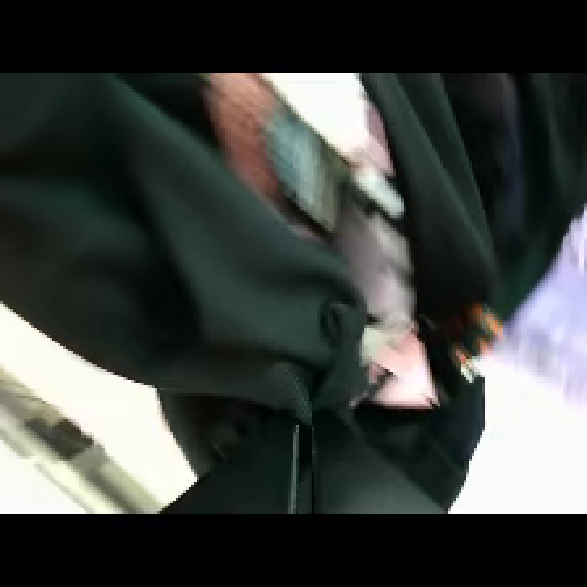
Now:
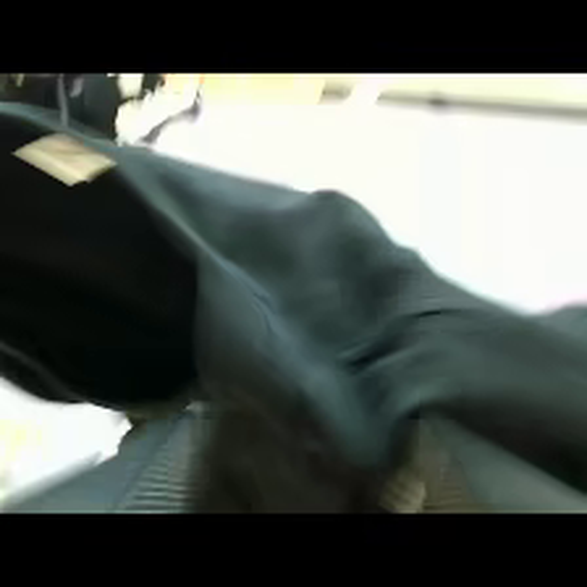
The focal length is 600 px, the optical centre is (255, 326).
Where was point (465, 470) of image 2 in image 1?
on the gripper
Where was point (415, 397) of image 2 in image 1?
moved
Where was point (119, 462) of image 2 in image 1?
on the gripper
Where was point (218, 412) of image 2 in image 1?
moved
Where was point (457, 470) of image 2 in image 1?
on the gripper
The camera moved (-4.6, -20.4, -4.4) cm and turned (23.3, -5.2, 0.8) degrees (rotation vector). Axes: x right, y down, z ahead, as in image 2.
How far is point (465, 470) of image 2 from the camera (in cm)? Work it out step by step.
Same point in image 1: it moves with the camera, so can't triangulate
Depth: about 12.1 cm
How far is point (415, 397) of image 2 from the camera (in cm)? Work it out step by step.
Same point in image 1: it moved, so can't triangulate
Depth: about 13.6 cm
